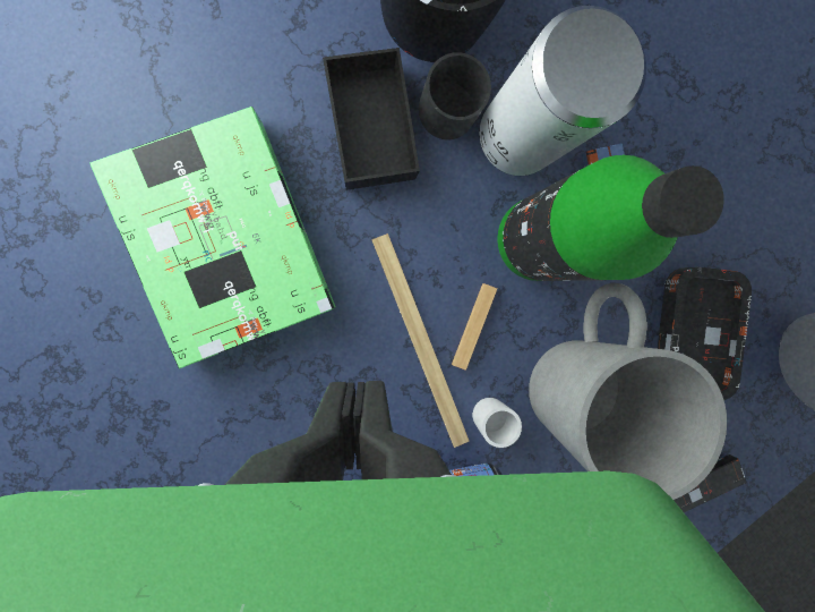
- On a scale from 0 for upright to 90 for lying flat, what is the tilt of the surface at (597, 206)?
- 31°
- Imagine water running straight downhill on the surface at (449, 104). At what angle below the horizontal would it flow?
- 0°
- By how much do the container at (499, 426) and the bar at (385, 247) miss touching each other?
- 1.0cm
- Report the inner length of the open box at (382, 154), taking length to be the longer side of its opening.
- 8.5cm
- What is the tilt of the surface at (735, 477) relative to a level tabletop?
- 0°
